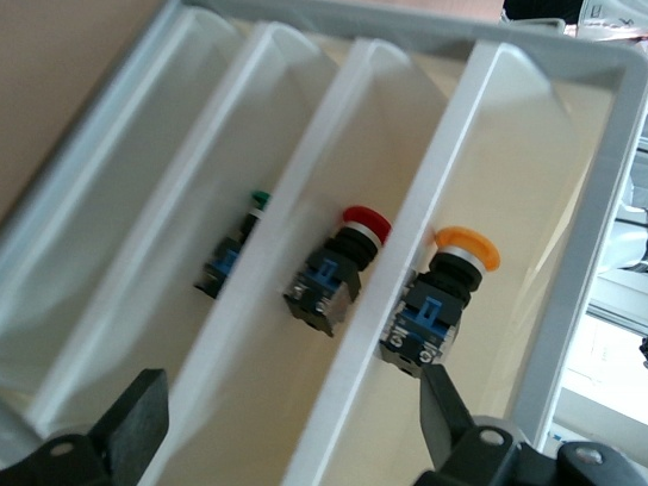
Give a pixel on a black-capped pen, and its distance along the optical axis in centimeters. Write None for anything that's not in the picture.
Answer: None
Need the left-right offset of the orange-capped button at (446, 284) wrt the fingertips. Answer in centimeters. Roughly is fine. Leave out the unit. Positive means right. Write None for anything that's not in the picture.
Answer: 7
How far is the red-capped button at (340, 267) displaced sideways from the gripper fingers? Answer in centimeters. Roughly is fine. Leave out the unit. Positive means right. Write None for anything that's not in the picture.
Answer: 2
